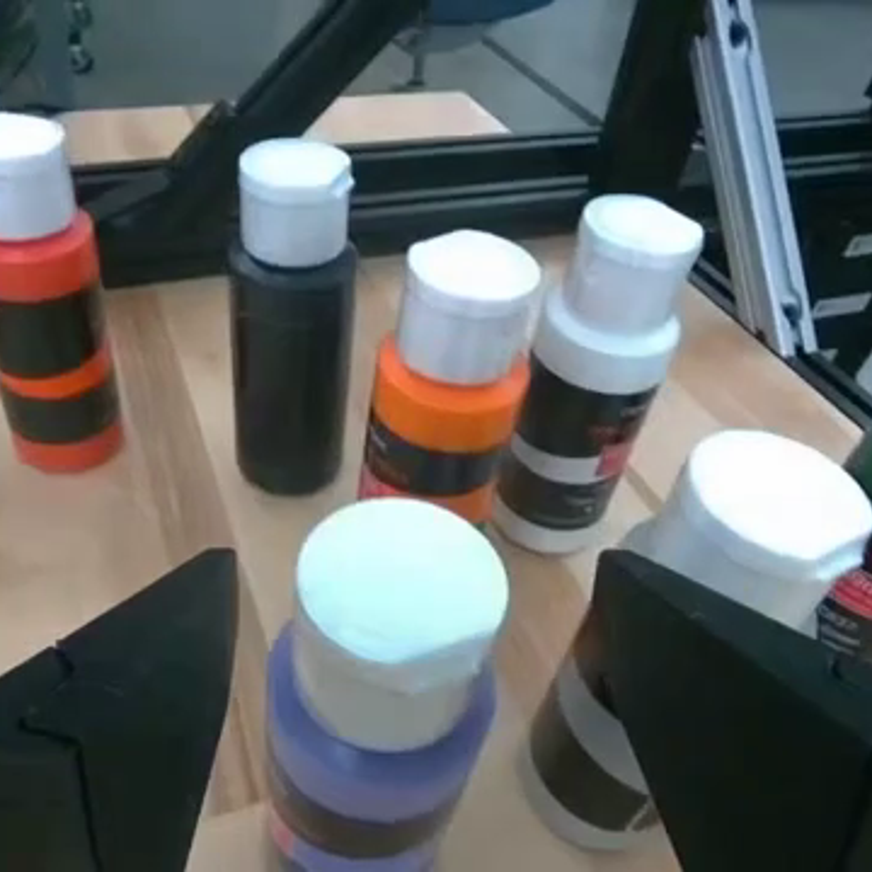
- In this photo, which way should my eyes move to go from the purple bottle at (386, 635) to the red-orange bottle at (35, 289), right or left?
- Left
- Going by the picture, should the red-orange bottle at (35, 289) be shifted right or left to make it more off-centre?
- Left
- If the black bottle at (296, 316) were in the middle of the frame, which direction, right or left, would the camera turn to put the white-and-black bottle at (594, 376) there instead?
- Right
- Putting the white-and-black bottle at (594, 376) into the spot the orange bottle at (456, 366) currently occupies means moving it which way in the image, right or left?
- Left
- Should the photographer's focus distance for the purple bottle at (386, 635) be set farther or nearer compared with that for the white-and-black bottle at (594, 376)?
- Nearer
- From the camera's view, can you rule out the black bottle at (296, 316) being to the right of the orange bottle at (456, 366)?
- Yes
